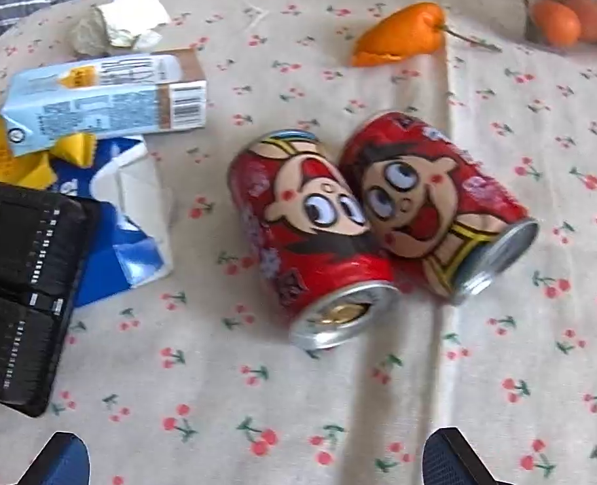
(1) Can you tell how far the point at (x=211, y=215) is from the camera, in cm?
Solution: 23.9 centimetres
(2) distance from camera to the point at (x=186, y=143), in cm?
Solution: 26.8 centimetres
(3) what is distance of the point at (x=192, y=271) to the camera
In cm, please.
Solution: 22.3 centimetres
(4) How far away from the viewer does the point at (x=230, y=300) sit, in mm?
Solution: 212 millimetres
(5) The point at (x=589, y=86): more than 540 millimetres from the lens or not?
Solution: nope
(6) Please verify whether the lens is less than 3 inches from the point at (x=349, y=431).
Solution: nope
